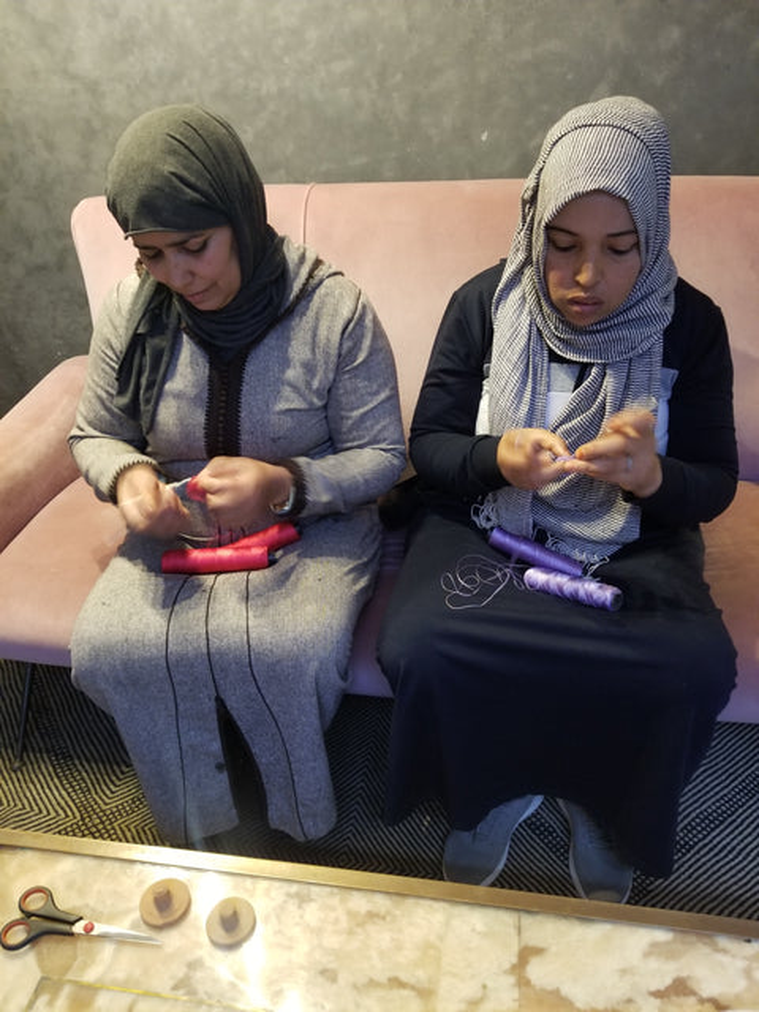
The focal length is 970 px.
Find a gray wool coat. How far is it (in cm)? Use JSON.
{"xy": [255, 611], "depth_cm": 145.1}
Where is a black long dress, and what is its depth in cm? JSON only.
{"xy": [555, 652], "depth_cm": 136.6}
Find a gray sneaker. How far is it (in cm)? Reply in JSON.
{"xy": [486, 843], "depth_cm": 155.6}
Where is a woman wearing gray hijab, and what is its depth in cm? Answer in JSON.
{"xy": [582, 484], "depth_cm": 148.2}
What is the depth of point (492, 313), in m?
1.54
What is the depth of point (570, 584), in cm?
141.7
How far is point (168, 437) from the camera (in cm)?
155.9
